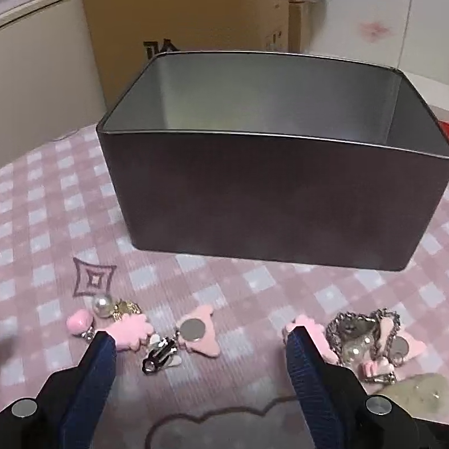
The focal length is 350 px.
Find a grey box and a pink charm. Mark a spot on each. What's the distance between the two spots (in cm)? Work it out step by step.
Grey box: at (262, 156), depth: about 12.1 cm
Pink charm: at (129, 331), depth: about 14.3 cm
Difference in the image plane: about 8.4 cm
Depth difference = 14.3 - 12.1 = 2.2 cm
Total distance = sqrt(difference in the image plane^2 + depth difference^2) = sqrt(8.4^2 + 2.2^2) = 8.7 cm
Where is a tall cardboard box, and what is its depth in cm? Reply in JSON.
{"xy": [148, 3], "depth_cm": 64.9}
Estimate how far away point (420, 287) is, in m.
0.15
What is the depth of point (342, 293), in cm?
15.2
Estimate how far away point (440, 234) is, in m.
0.17
